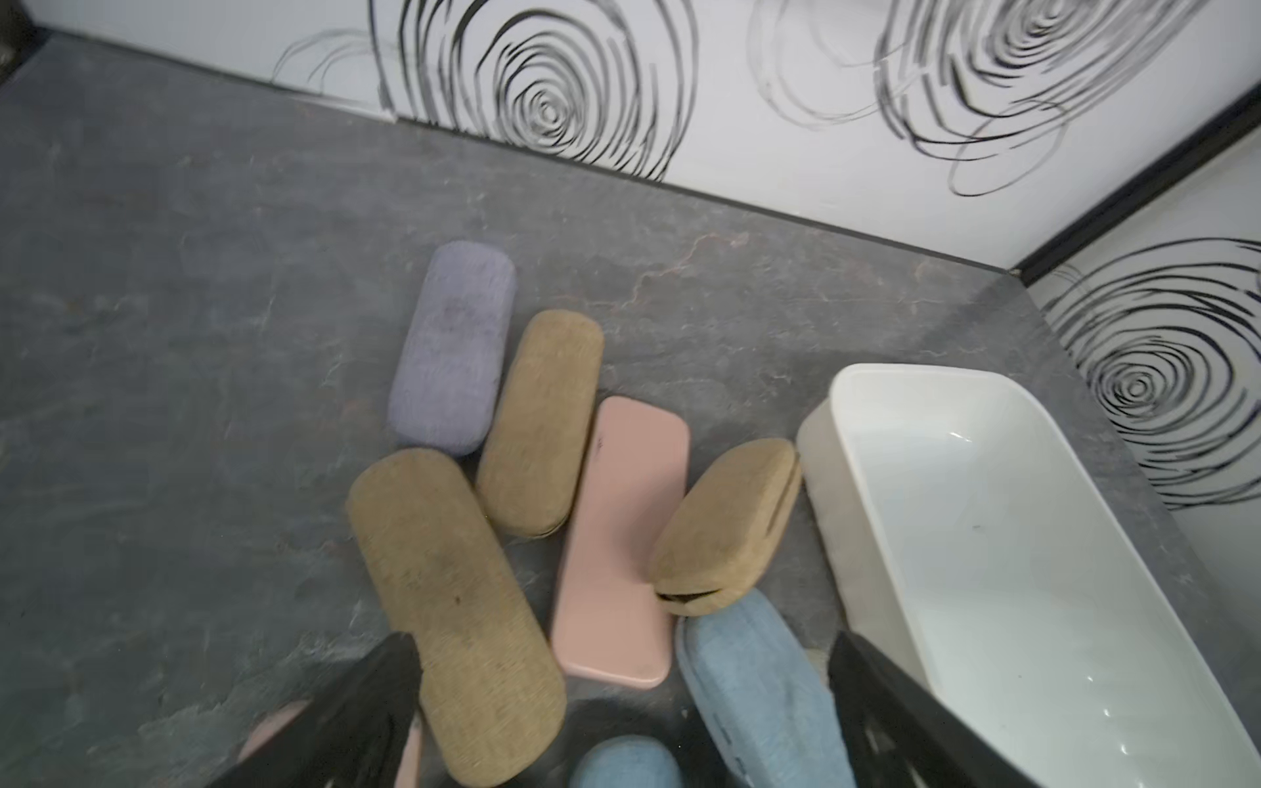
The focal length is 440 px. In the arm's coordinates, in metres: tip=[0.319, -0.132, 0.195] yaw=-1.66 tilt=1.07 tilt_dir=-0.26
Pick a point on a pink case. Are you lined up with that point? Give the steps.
Pink case: at (611, 619)
Where the gripper would land if it went straight down: (534, 678)
Error right in the image ≈ 0.040 m
Error up in the image ≈ 0.027 m
Image right, in the arm's axes = (cos(yaw), sin(yaw)) = (cos(-1.66), sin(-1.66)) = (-0.089, -0.996)
Image up, in the arm's axes = (-sin(yaw), cos(yaw)) = (0.996, -0.089)
Move = error right * image right + error up * image up = 0.040 * (-0.089, -0.996) + 0.027 * (0.996, -0.089) = (0.023, -0.042) m
Target = tip + move = (0.319, -0.132) + (0.023, -0.042) = (0.342, -0.174) m
Distance to move = sqrt(0.023^2 + (-0.042)^2) = 0.048 m
Lined up (within 0.02 m)? 0.048 >= 0.02, so no
